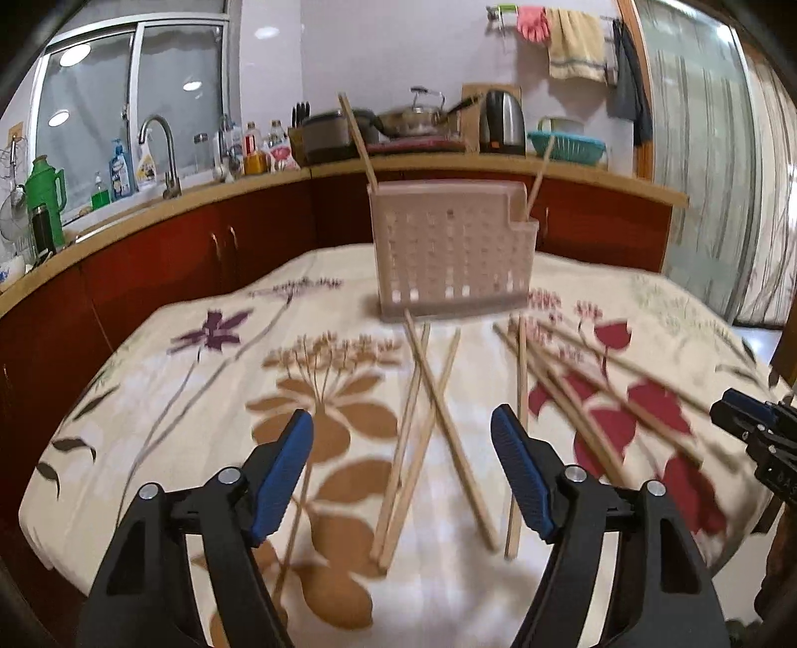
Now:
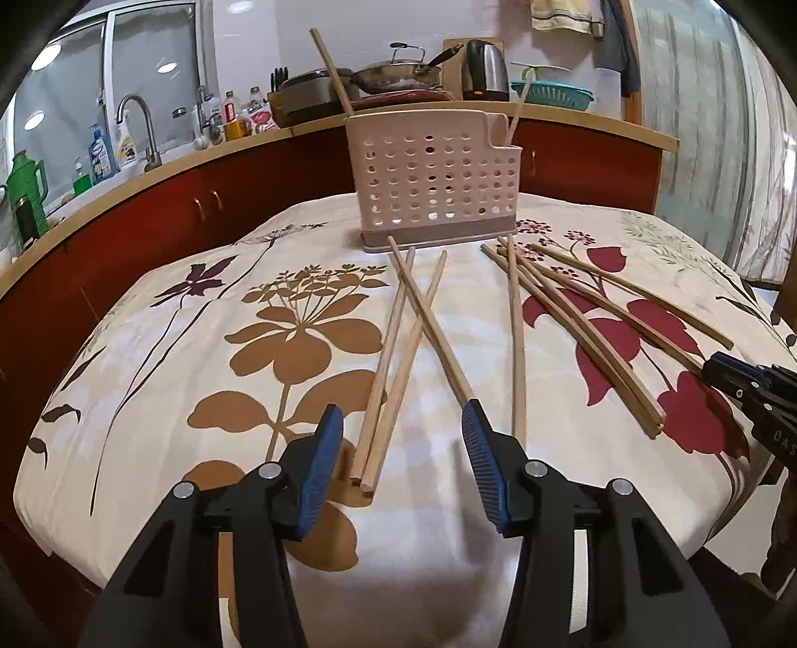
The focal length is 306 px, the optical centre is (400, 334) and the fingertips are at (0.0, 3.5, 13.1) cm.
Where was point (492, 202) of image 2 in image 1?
[507, 278]
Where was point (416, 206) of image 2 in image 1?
[433, 281]
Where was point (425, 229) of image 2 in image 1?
[440, 305]
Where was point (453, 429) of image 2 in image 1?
[459, 516]
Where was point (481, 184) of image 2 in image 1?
[497, 261]
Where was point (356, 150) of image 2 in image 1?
[378, 221]
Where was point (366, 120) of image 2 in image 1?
[390, 196]
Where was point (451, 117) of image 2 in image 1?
[472, 195]
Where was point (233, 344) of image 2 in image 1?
[253, 413]
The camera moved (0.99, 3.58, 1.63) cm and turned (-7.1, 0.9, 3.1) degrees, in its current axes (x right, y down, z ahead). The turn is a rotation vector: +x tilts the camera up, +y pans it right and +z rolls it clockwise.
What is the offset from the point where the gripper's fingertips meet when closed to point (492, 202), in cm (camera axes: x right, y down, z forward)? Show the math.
In image 1: (507, 278)
Lens distortion: too large to triangulate
Depth ≈ 30.0 cm
Right of the camera ≈ 10.1 cm
Down from the camera ≈ -14.5 cm
From the fingertips = (right, down, depth) − fingertips = (10.1, -14.5, 30.0) − (0.0, 3.5, 13.1) = (10.1, -18.0, 16.9) cm
Would closing now pinch that exact spot? no
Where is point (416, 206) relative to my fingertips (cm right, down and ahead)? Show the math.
In image 1: (433, 281)
Lens distortion: too large to triangulate
Depth ≈ 29.1 cm
Right of the camera ≈ 1.6 cm
Down from the camera ≈ -13.0 cm
From the fingertips = (right, down, depth) − fingertips = (1.6, -13.0, 29.1) − (0.0, 3.5, 13.1) = (1.6, -16.5, 16.0) cm
Would closing now pinch that exact spot? no
